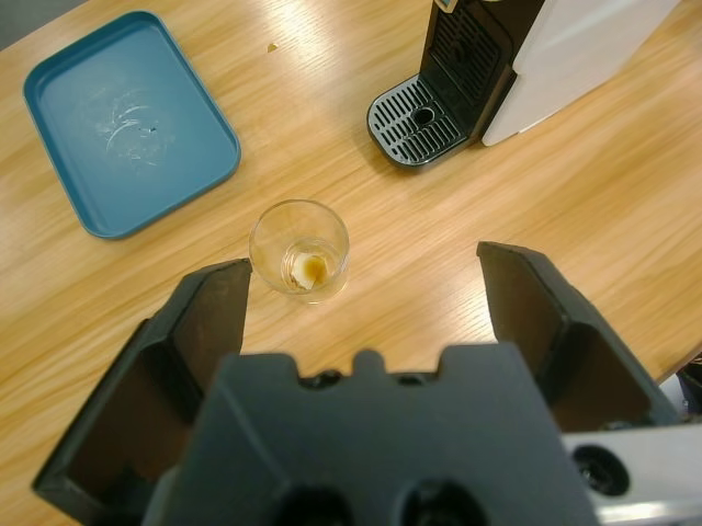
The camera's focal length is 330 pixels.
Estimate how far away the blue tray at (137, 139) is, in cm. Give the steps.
True size ≈ 17.1 cm
Edge pixels: (55, 166), (200, 81)
Size in the image = √((200 - 55)² + (166 - 81)²) = 168 px
Distance = focal length · true size / size in the image = 330 · 17.1 / 168 = 33.6 cm
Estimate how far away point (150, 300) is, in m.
0.306
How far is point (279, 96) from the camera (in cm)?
34.2
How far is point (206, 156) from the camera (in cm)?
32.9
